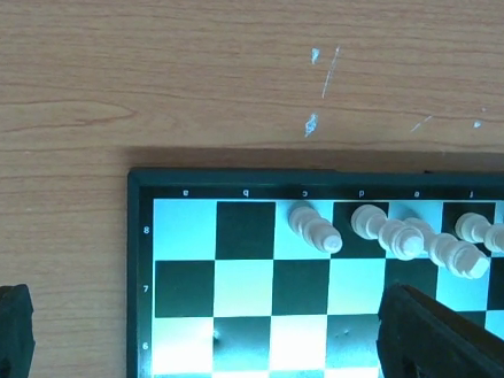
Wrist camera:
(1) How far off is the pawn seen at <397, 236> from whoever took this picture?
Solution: Approximately 200 mm.
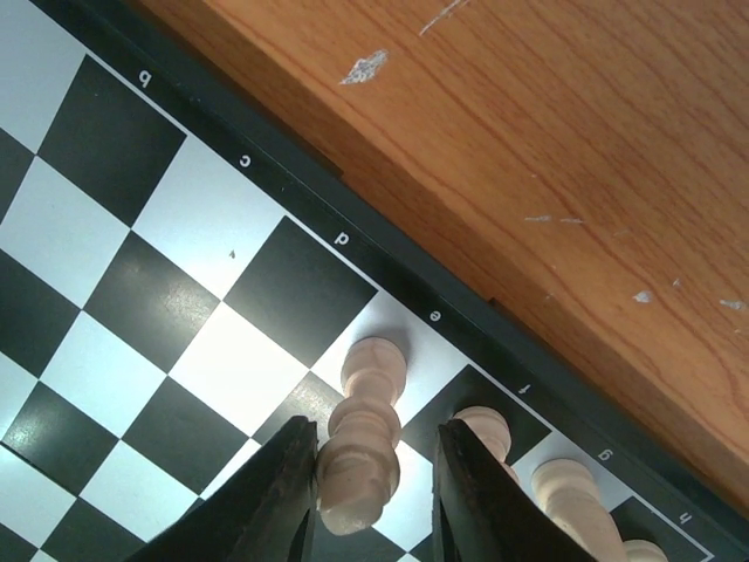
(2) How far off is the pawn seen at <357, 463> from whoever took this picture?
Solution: Approximately 83 mm.
